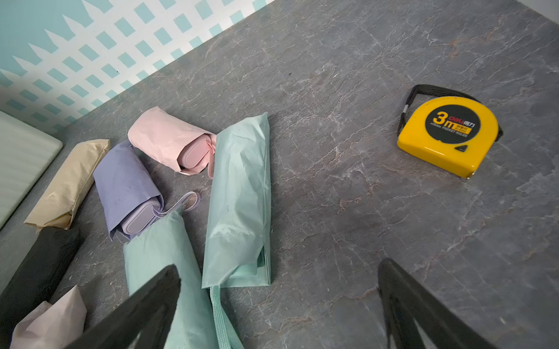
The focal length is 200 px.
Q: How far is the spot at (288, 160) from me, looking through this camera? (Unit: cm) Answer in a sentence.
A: Looking through the camera, the spot at (288, 160) is about 24 cm away.
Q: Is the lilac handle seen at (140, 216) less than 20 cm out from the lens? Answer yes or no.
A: No.
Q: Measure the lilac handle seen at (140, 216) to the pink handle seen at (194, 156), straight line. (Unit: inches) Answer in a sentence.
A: The estimated distance from the pink handle seen at (194, 156) to the lilac handle seen at (140, 216) is 4 in.
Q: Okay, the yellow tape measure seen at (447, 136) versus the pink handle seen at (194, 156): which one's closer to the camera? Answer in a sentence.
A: Comparing the yellow tape measure seen at (447, 136) and the pink handle seen at (194, 156), the smaller distance from the camera belongs to the yellow tape measure.
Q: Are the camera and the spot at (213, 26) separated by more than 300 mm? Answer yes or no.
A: Yes.
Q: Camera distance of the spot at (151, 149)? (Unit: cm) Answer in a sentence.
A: Seen from the camera, the spot at (151, 149) lies at a depth of 29 cm.
